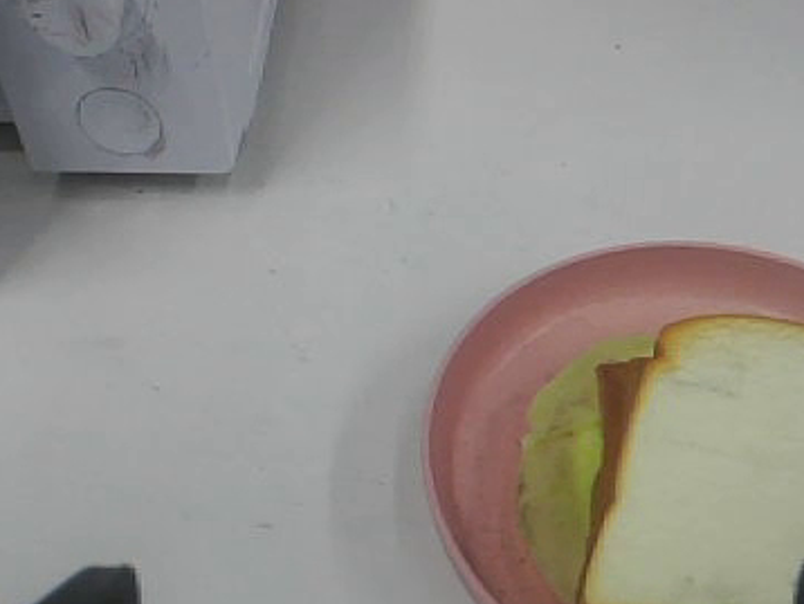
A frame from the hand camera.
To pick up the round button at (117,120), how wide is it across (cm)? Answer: ~3.5cm
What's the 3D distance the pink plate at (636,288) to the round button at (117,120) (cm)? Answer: ~23.5cm
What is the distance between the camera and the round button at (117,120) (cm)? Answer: ~49.0cm
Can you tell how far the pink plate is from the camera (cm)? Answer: ~46.6cm
